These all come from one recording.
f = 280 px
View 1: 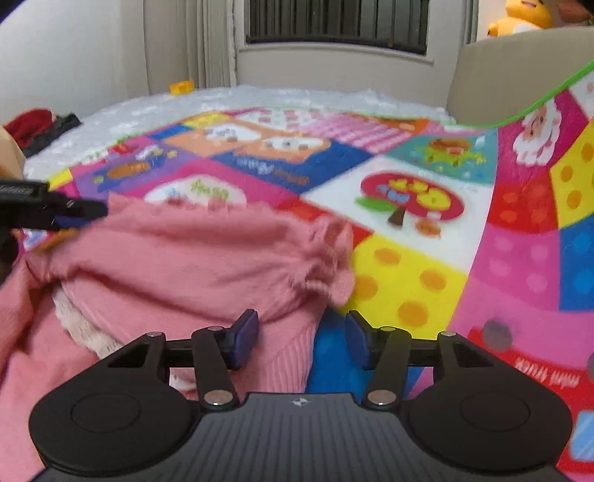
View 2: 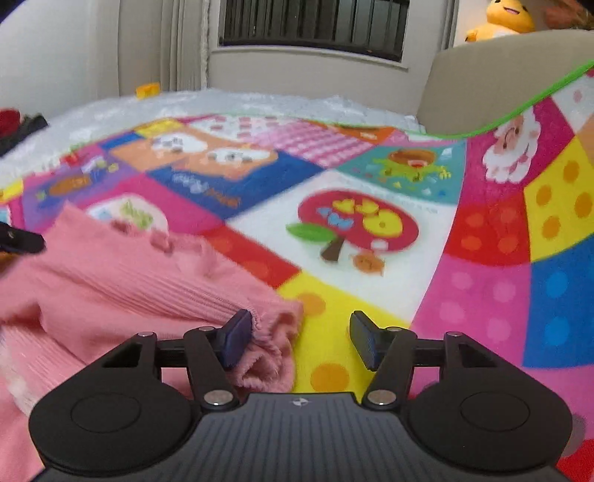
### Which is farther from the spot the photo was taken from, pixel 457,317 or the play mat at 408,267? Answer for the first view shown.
the play mat at 408,267

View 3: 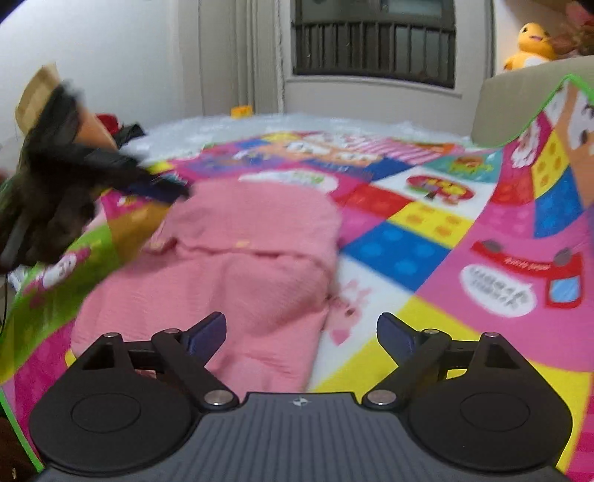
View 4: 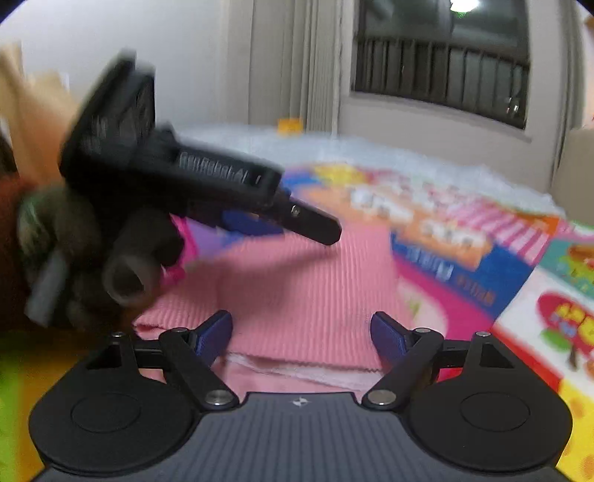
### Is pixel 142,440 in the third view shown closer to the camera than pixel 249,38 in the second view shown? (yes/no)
yes

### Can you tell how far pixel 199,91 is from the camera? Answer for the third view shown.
~188.7 cm

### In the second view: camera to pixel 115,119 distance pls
~68.1 cm

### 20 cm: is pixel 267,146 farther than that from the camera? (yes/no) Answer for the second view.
yes

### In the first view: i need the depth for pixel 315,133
~57.1 cm

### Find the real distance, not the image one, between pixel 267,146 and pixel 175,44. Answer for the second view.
~208.4 cm

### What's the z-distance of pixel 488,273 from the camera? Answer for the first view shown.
~20.9 cm

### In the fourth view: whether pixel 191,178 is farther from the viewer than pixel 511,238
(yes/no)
no

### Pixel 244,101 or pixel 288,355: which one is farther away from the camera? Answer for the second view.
pixel 244,101

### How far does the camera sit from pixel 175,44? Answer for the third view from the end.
~156.9 cm

